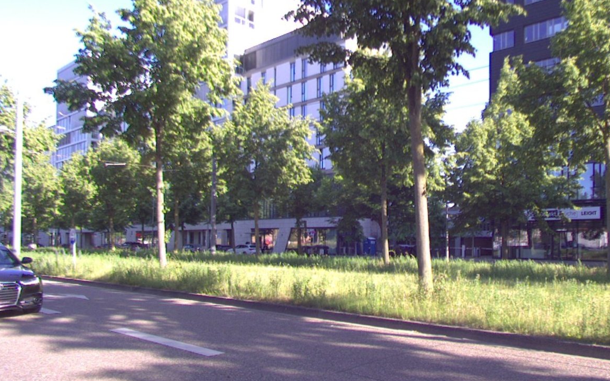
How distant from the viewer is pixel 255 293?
39.0 ft

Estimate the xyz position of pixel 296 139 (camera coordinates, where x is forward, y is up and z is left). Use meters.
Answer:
(31.67, 2.94, 0.41)

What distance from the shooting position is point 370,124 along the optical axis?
23.9 meters

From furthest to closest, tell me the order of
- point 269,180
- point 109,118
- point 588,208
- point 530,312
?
1. point 588,208
2. point 269,180
3. point 109,118
4. point 530,312

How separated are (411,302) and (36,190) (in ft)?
192

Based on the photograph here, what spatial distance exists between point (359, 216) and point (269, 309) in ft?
90.4

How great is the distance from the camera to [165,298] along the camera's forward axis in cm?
1379

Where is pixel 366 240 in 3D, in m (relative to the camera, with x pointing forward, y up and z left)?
(65.09, -6.05, -7.74)

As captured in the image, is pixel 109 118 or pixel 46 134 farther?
pixel 46 134

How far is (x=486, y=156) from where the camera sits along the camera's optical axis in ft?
98.5

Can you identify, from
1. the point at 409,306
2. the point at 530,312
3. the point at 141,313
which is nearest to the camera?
the point at 530,312

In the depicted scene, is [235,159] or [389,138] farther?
[235,159]

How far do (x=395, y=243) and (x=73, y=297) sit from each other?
2205 inches

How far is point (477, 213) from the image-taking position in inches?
1258

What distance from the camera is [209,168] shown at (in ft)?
126

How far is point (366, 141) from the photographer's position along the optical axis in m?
23.1

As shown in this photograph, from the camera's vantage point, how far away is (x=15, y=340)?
8665 millimetres

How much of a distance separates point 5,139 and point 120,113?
17.7 m

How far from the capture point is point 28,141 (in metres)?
31.2

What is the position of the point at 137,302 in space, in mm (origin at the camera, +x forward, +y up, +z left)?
(14129, -2841, 4290)

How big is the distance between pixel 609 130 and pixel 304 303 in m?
13.7

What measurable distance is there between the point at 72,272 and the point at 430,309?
625 inches

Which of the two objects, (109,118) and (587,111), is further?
(587,111)
